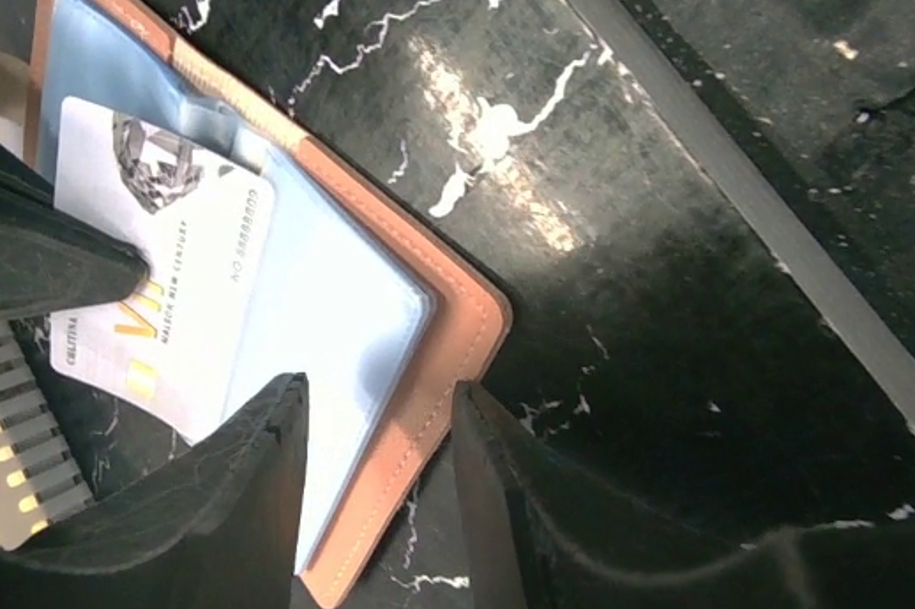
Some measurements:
Query: To extend this photo's scene beyond the gripper, continuing away from the credit card at <170, 198>, should I add canvas on the right or left edge?
Result: right
Query: If the credit card at <170, 198> were slid right in the camera's view with the gripper held still, would the two get closer?
Result: yes
